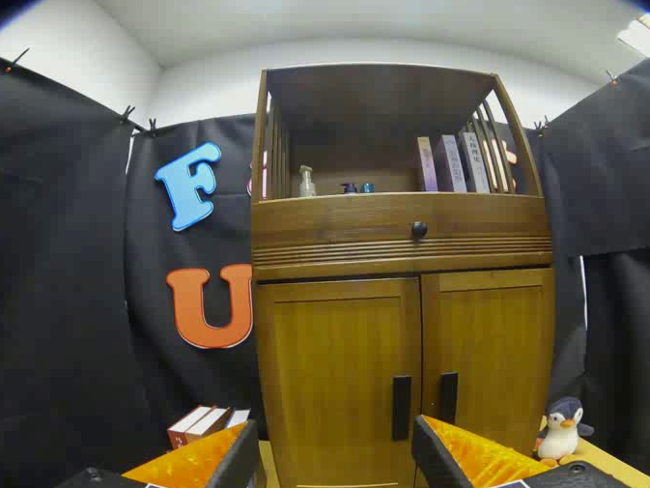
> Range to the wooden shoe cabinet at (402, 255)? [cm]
47.5
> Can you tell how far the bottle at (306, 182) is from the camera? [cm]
84.9
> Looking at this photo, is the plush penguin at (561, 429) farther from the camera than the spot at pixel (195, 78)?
Nope
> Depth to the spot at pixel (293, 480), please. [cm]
42.8
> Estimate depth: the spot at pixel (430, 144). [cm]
72.9
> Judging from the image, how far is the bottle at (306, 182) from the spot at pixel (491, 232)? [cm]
52.9
